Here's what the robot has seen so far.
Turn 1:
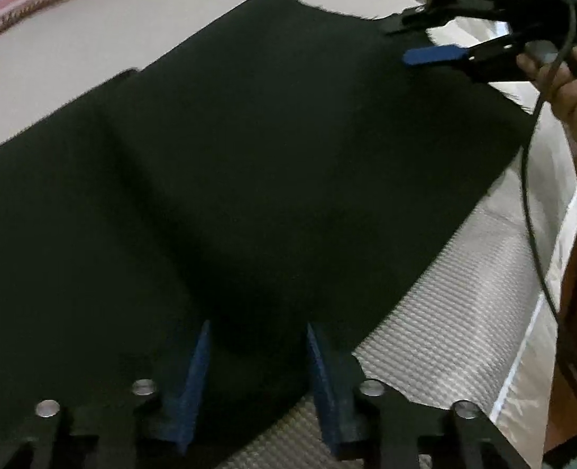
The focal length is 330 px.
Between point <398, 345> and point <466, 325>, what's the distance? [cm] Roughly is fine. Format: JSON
{"result_cm": 4}
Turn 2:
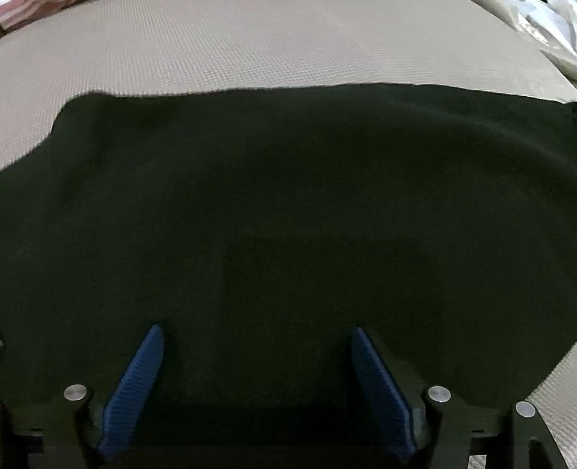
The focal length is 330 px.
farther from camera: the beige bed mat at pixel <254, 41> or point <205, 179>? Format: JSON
{"result": "beige bed mat at pixel <254, 41>"}
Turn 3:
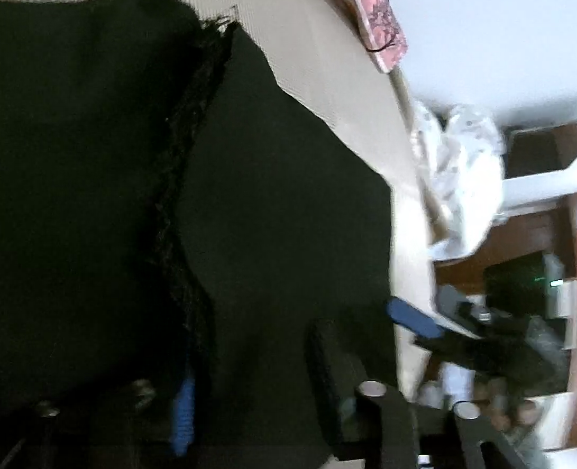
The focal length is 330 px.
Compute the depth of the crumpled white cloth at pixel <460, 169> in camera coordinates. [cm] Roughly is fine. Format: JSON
{"result_cm": 101}
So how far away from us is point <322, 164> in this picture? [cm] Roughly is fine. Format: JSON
{"result_cm": 21}
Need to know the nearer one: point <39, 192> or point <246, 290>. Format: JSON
{"result": "point <39, 192>"}
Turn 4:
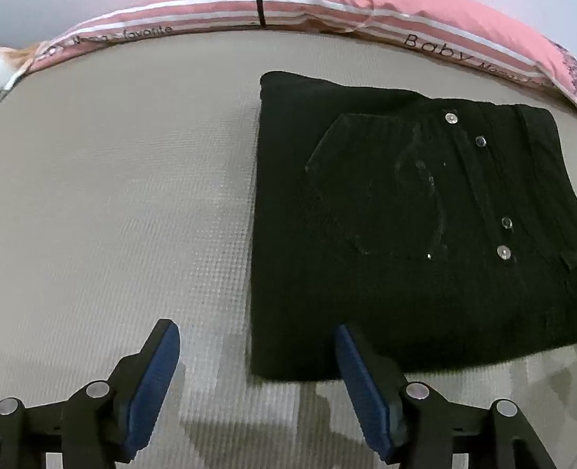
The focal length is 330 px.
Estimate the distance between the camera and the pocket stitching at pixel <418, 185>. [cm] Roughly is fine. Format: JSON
{"result_cm": 19}
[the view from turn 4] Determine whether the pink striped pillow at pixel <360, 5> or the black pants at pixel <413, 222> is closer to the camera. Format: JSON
{"result": "black pants"}
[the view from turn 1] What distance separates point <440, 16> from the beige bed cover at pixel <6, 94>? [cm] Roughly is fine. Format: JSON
{"result_cm": 35}
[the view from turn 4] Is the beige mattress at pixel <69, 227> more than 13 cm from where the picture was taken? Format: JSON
{"result": true}
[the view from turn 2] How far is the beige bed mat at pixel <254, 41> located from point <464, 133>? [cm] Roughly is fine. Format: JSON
{"result_cm": 17}
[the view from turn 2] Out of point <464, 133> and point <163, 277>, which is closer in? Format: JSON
{"result": "point <163, 277>"}
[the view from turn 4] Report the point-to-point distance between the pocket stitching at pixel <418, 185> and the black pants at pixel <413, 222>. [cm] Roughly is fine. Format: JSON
{"result_cm": 3}
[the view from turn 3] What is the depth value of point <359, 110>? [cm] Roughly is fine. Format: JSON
{"result_cm": 37}
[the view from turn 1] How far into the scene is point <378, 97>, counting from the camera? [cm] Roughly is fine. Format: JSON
{"result_cm": 20}
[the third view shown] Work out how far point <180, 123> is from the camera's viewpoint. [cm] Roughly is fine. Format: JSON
{"result_cm": 11}
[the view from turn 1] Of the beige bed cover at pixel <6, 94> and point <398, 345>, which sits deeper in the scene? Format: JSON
{"result": "beige bed cover at pixel <6, 94>"}
